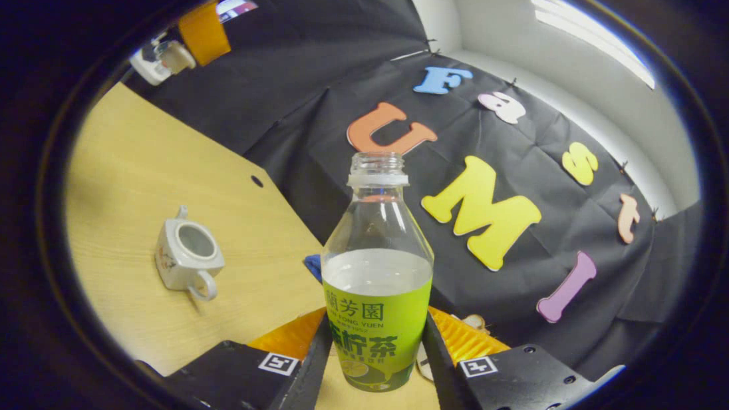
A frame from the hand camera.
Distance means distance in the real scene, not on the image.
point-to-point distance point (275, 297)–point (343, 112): 92 cm
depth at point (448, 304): 54 cm
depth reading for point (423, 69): 107 cm
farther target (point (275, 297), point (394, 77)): point (394, 77)
